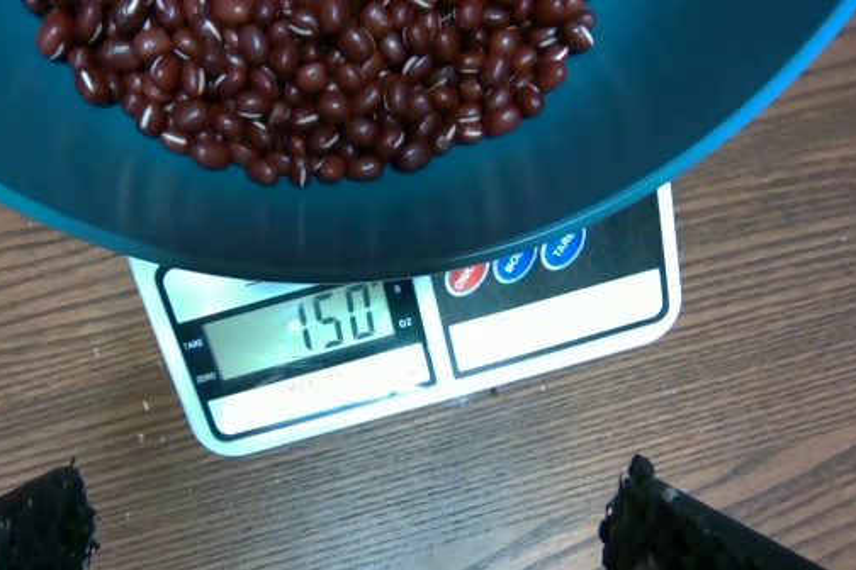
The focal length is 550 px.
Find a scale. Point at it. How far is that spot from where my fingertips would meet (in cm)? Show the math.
Where the fingertips would meet: pixel (356, 502), depth ≈ 9.5 cm
Scale: pixel (301, 358), depth ≈ 16.1 cm
Forward = object depth − fingertip depth = 16.1 − 9.5 = 6.6 cm
Right of the fingertips ≈ -1.7 cm
Down from the fingertips ≈ -1.9 cm
Distance = √(forward² + right² + down²) = √(6.6² + (-1.7)² + (-1.9)²) = 7.1 cm
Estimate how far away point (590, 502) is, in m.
0.190
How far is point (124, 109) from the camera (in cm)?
11.7
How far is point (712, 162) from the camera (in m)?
0.177
